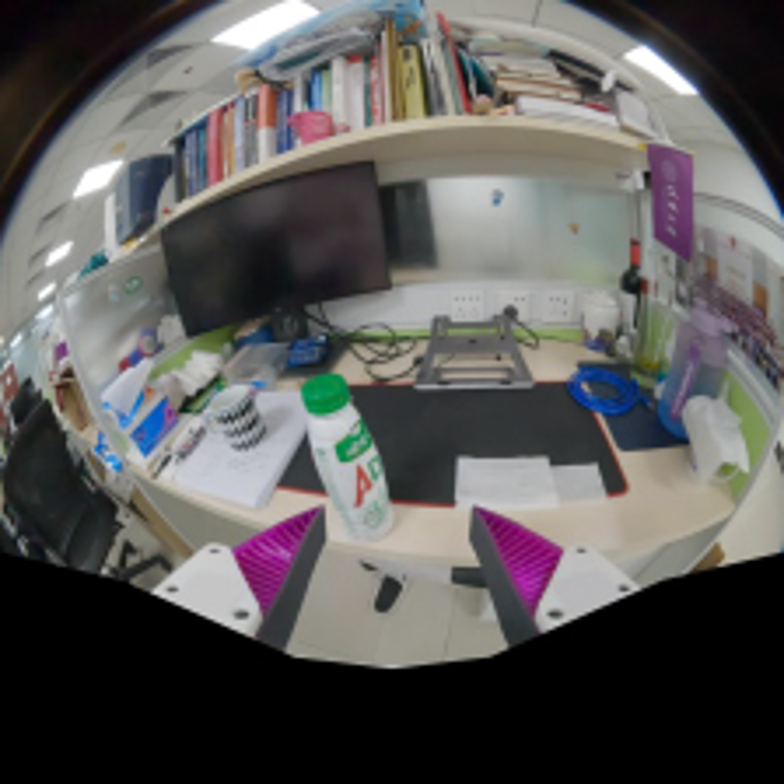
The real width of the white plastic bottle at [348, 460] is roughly 0.05 m.
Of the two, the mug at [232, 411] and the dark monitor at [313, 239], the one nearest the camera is the mug.
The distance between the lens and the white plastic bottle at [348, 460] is 0.25 m.
